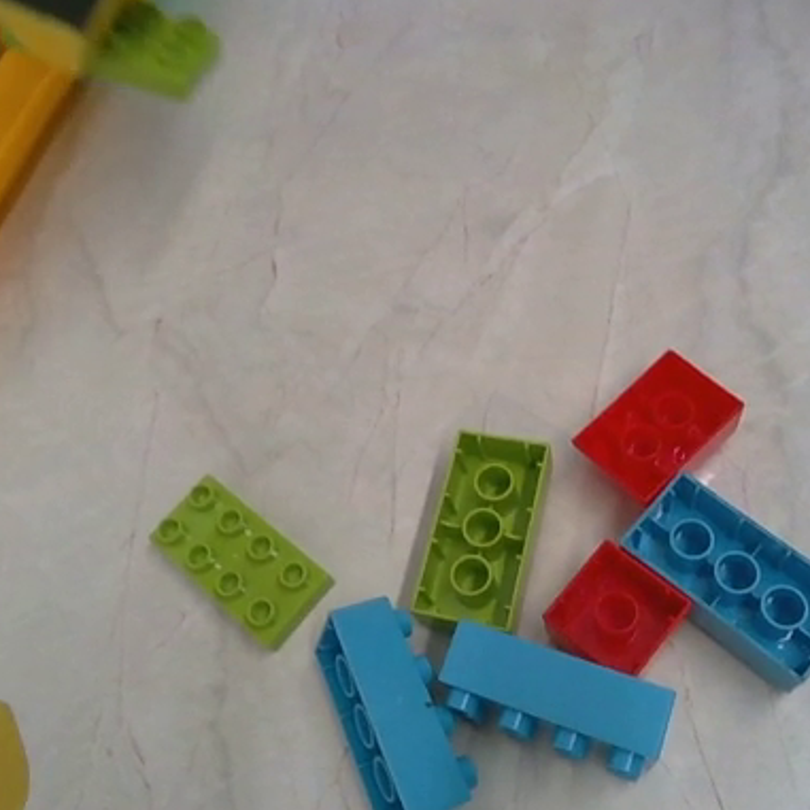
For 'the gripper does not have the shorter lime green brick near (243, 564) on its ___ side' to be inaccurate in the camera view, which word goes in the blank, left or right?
left
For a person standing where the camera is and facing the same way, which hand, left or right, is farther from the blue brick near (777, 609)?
left
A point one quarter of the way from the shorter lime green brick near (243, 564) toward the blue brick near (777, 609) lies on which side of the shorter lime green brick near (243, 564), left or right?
right
